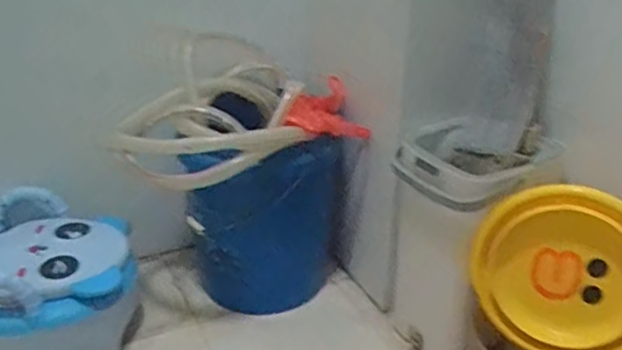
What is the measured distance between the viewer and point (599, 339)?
93.5cm

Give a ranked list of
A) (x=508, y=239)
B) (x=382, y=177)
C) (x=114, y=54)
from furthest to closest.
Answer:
(x=382, y=177) > (x=114, y=54) > (x=508, y=239)

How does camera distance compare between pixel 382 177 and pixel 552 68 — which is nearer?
pixel 552 68

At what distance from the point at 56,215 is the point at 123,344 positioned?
0.287 metres

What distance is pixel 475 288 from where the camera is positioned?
3.303 ft

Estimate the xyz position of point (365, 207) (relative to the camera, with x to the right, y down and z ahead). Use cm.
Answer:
(10.4, 6.2, 125.0)

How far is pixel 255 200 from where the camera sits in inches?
44.98

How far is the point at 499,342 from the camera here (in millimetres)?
1086

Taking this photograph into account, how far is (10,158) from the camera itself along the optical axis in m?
1.111

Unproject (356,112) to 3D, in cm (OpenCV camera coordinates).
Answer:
(8.4, -11.7, 120.2)

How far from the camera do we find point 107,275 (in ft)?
3.652

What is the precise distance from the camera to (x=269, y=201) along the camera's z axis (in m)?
1.161

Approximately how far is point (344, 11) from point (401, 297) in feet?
1.744

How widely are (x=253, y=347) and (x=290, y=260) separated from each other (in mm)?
182

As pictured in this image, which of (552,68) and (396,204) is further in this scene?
(396,204)

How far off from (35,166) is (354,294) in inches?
25.43

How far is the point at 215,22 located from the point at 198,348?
633 mm

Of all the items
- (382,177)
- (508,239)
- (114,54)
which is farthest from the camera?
(382,177)

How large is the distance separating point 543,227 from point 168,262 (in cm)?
81.6

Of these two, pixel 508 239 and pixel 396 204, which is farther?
pixel 396 204

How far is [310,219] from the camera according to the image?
1.247 m

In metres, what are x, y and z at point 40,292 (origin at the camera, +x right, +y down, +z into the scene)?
(-0.453, 0.197, 1.085)

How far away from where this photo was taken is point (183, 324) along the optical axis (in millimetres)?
1287
